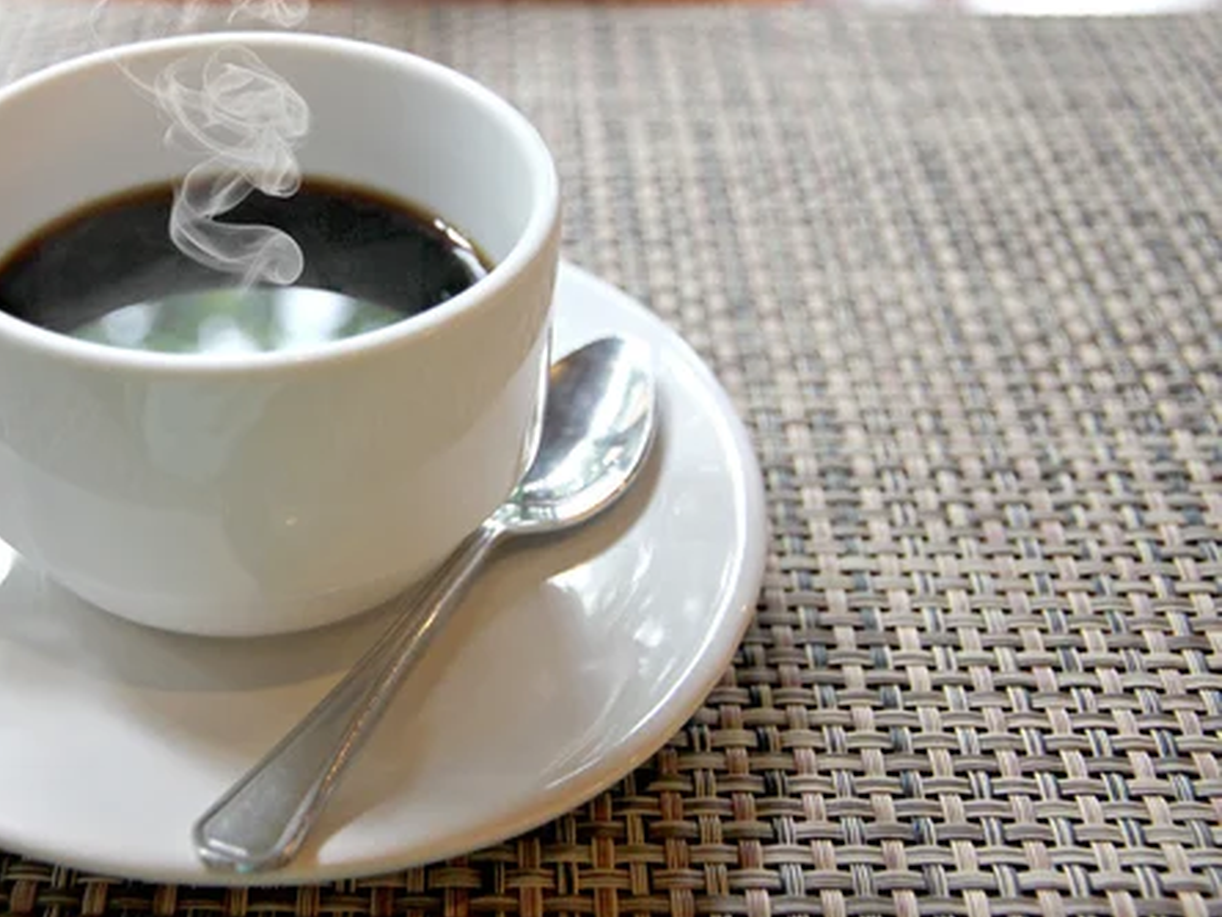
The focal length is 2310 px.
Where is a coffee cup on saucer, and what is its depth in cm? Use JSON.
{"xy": [194, 422], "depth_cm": 28.6}
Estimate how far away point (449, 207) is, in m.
0.35
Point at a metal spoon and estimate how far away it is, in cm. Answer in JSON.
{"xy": [540, 505], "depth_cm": 34.0}
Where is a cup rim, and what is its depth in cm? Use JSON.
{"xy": [227, 362], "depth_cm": 28.2}
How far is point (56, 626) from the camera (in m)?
0.32
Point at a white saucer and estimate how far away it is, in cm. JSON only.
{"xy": [202, 706], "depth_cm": 30.9}
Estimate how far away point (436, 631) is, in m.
0.32
